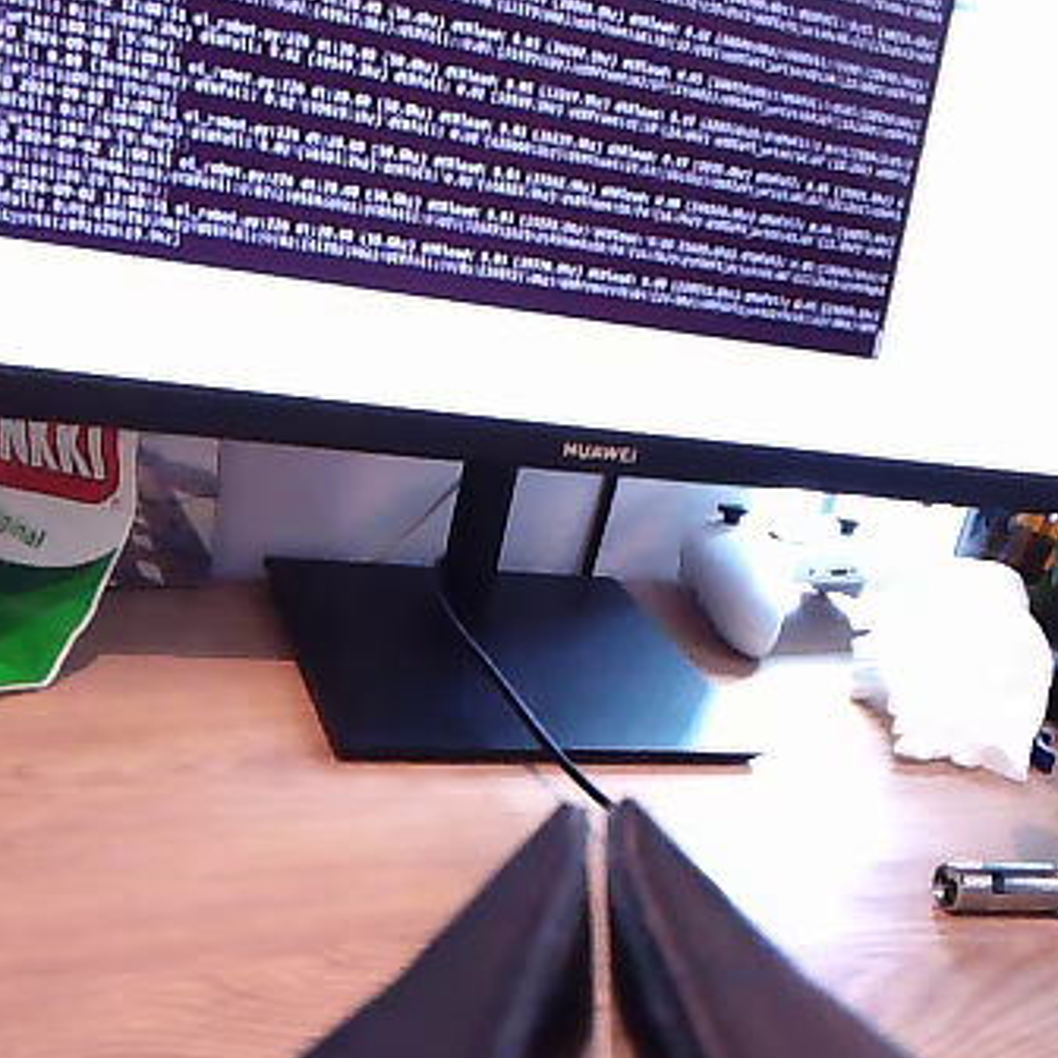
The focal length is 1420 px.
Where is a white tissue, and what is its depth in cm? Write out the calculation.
Position in the image: (955, 656)
Opposite edges: (853, 687), (1050, 660)
Apparent span = √((1050 − 853)² + (687 − 660)²) = 199 px
Actual span ≈ 9.2 cm
Distance from the camera = focal length × actual span ÷ apparent span = 1420 × 9.2 ÷ 199 = 65.6 cm
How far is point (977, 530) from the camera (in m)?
0.797
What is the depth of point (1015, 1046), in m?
0.449
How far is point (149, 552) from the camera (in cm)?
64.3
